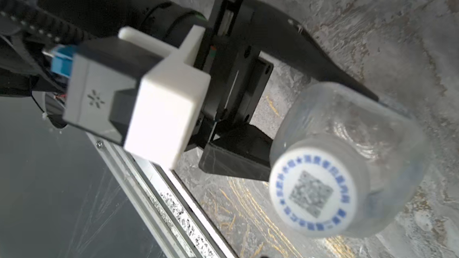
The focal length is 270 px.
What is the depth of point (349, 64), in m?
0.266
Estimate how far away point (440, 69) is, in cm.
23.3
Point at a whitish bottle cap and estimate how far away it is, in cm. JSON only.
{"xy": [318, 186], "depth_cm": 8.7}
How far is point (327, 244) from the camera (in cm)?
27.8
